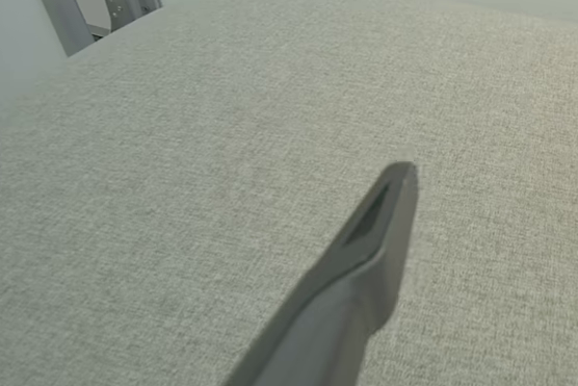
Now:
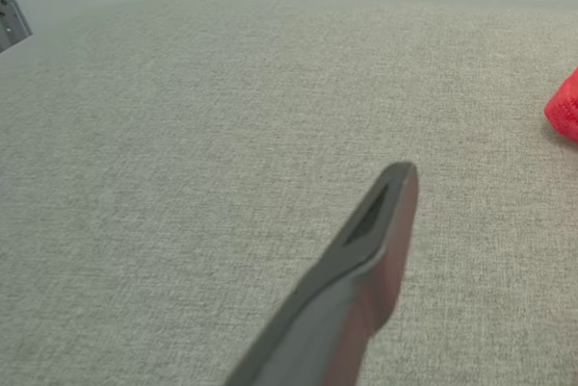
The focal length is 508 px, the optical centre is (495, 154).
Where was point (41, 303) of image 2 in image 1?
[185, 262]
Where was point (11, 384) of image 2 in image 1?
[157, 333]
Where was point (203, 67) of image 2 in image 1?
[331, 56]
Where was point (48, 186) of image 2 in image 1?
[193, 152]
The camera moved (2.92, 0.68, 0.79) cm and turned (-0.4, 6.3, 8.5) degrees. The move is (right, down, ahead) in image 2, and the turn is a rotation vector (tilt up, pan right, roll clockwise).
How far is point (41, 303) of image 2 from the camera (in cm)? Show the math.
Match in image 1: (185, 262)
Lens distortion: too large to triangulate
Depth: about 18.3 cm
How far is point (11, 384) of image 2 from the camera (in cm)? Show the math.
Match in image 1: (157, 333)
Lens distortion: too large to triangulate
Depth: about 16.1 cm
